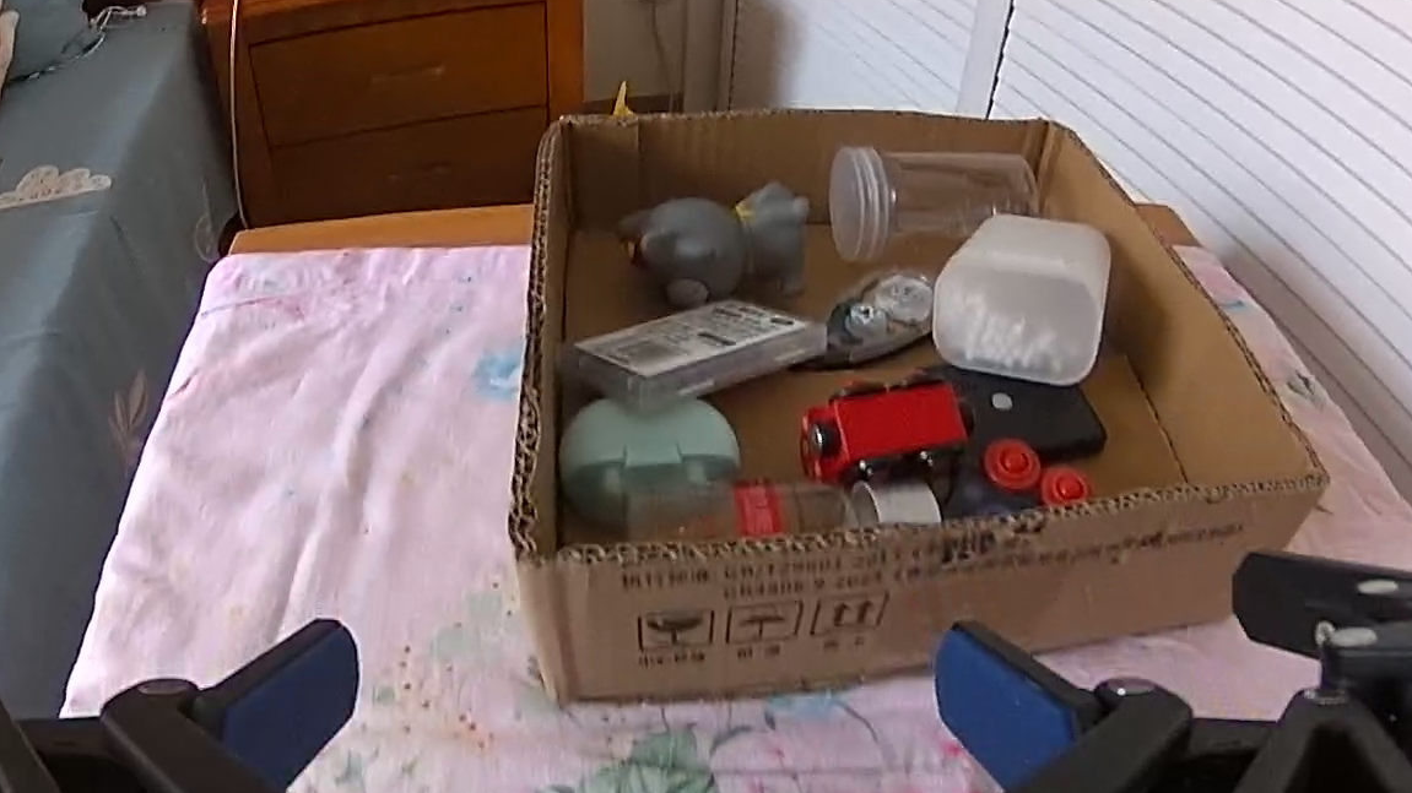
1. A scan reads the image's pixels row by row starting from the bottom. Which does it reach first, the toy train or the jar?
The toy train
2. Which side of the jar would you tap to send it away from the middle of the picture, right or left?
Left
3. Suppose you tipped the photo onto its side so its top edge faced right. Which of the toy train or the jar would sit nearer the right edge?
The jar
